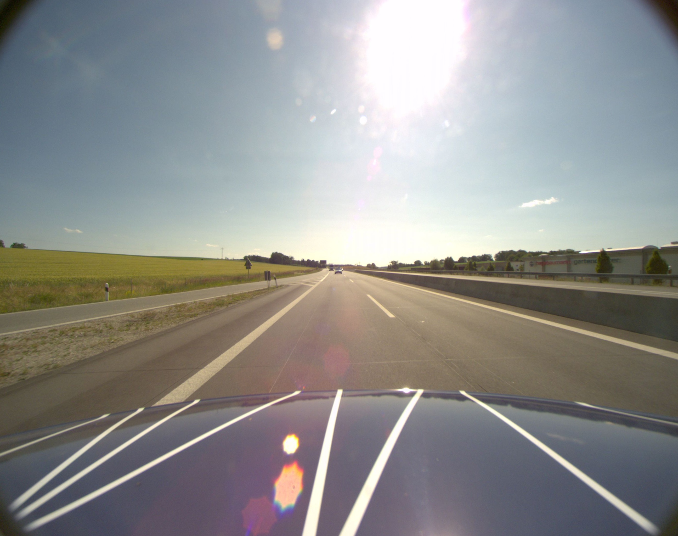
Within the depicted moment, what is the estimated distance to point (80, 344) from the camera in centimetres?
574

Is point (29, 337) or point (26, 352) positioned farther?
point (29, 337)

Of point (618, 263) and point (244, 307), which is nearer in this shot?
point (244, 307)

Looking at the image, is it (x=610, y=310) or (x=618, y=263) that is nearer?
(x=610, y=310)

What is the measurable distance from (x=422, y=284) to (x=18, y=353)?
721 inches

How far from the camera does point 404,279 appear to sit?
2309 centimetres

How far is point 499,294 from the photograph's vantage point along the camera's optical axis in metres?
9.36

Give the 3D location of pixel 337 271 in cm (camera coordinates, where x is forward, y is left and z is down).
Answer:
(5984, 83, 18)

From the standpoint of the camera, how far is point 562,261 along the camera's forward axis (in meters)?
65.4

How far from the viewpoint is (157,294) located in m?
17.4

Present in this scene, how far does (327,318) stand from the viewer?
785cm

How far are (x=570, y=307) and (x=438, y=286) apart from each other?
8.64m

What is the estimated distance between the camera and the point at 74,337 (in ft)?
20.3

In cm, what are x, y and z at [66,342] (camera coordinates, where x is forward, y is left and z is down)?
(578, 666, 175)

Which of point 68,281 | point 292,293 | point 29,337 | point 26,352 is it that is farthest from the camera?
point 68,281

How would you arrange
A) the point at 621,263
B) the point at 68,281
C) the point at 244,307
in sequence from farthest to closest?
the point at 621,263, the point at 68,281, the point at 244,307

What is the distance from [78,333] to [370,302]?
963 centimetres

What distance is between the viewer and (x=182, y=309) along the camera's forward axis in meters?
10.4

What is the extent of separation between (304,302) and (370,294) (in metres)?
4.29

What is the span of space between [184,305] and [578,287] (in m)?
24.0

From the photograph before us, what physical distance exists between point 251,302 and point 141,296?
406 inches

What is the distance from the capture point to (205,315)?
896cm

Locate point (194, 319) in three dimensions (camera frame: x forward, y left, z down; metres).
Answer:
(8.20, 5.03, 1.67)
